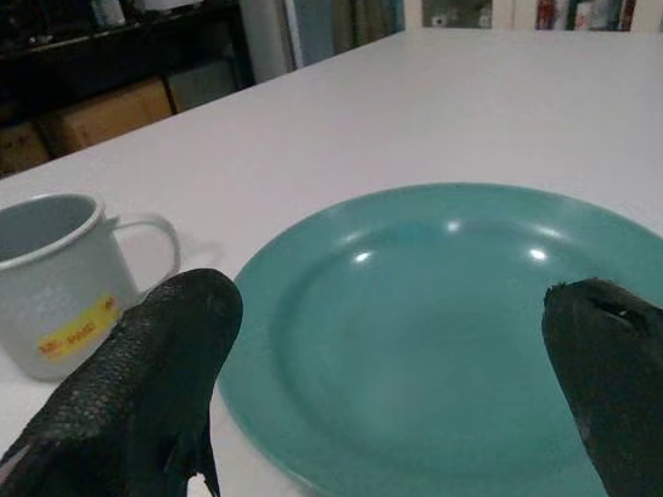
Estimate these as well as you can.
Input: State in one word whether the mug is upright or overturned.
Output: Upright
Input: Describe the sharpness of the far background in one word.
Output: Blurry
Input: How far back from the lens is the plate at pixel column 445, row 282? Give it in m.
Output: 0.286
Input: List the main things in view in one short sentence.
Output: A teal plate and a grey mug with a yellow label sit on a white table, with two dark gripper fingers in front and shelves behind.
